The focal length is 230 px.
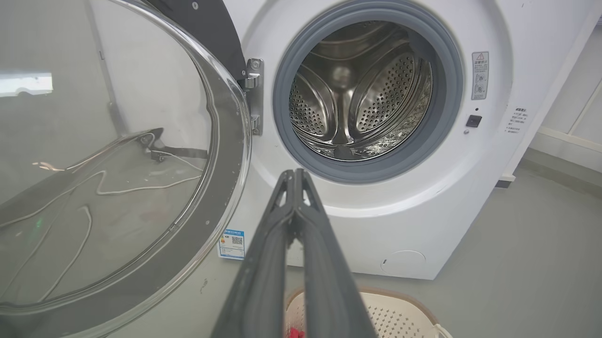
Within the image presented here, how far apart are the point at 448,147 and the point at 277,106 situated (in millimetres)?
350

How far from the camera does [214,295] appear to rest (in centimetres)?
57.7

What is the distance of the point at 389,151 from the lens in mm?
512

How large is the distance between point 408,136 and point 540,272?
2.423 ft

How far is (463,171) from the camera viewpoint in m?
0.461

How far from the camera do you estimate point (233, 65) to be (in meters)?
0.332

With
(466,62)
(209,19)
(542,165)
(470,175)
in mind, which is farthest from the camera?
(542,165)

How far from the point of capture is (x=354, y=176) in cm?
50.5

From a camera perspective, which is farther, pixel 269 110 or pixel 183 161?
pixel 269 110

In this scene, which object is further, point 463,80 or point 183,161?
point 463,80

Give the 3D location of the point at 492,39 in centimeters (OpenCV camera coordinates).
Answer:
(31.1, -19.9, 35.5)

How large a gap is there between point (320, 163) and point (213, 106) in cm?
27.5

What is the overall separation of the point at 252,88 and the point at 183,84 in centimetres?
16.6

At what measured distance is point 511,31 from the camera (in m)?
0.336

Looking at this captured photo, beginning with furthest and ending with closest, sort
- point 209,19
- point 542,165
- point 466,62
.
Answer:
point 542,165 > point 466,62 > point 209,19

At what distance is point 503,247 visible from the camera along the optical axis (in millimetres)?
798

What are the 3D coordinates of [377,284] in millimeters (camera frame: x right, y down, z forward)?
(217, 344, 638)

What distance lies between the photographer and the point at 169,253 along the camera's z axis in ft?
0.950

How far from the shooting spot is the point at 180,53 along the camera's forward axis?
23.9 centimetres

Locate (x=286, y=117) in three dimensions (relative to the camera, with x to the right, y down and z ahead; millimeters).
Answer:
(-27, -88, 450)

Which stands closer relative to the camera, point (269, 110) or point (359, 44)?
point (269, 110)

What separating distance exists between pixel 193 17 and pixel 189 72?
61 millimetres

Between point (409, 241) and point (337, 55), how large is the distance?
1.919 ft
